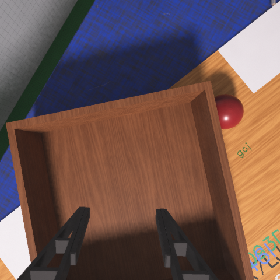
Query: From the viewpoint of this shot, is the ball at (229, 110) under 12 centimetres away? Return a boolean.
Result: false
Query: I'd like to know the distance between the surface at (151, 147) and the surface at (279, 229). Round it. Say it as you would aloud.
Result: eighteen centimetres
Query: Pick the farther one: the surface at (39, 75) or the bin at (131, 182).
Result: the surface at (39, 75)
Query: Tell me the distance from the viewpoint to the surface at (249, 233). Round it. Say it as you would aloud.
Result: thirty centimetres
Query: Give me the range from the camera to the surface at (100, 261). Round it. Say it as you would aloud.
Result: twenty-nine centimetres
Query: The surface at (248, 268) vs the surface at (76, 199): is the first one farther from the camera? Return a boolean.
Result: false
